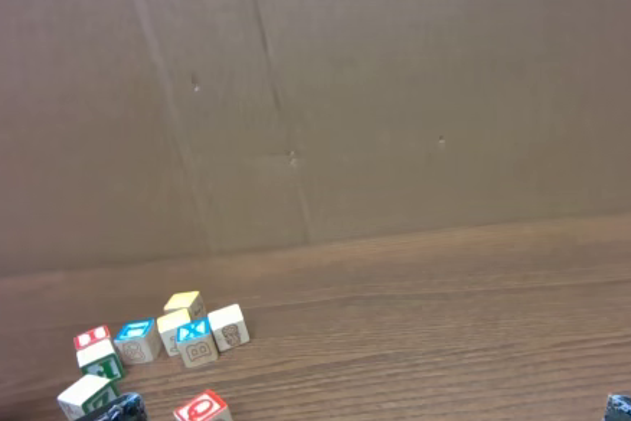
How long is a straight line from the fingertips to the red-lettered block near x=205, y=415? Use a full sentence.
The straight-line distance between the gripper tips and the red-lettered block near x=205, y=415 is 0.280 m.
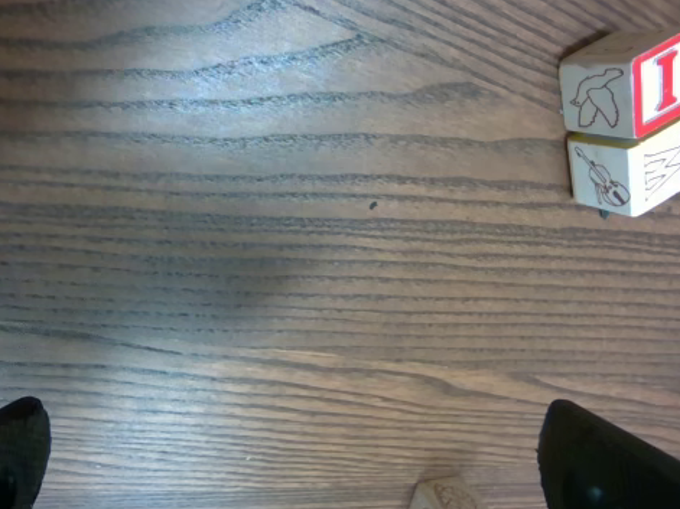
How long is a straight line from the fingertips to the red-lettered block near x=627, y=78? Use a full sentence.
The straight-line distance between the gripper tips and the red-lettered block near x=627, y=78 is 0.166 m.
